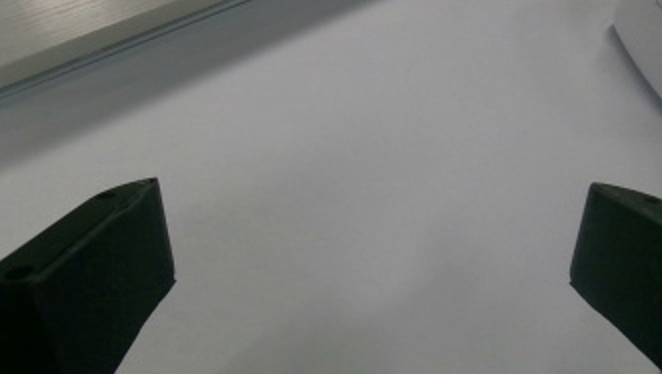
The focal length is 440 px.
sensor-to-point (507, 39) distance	0.24 metres
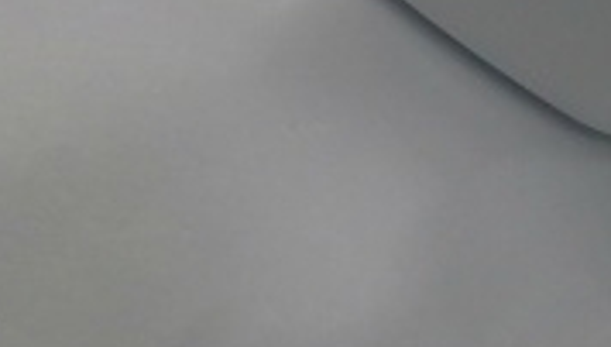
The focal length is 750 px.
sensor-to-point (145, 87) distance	0.17 metres
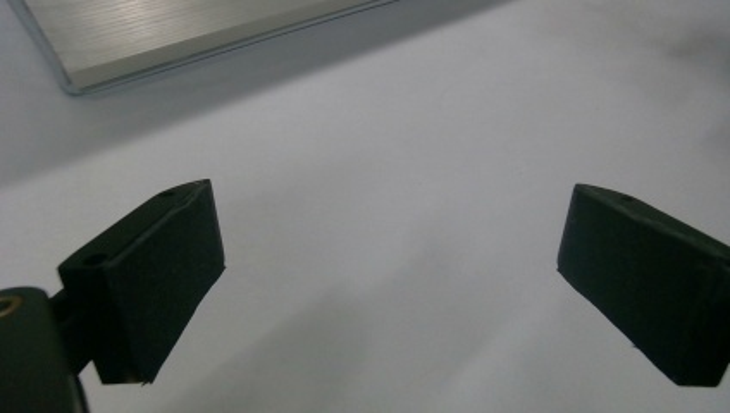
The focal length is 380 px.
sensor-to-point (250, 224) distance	0.16 metres
